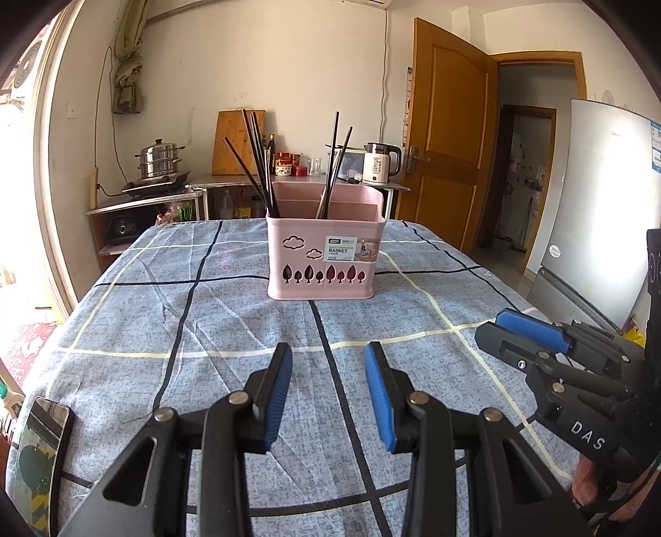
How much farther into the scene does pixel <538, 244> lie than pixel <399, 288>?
170.3 centimeters
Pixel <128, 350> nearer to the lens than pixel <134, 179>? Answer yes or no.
Yes
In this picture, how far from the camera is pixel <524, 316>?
13.6 centimeters
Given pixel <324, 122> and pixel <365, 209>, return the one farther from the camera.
Pixel <324, 122>
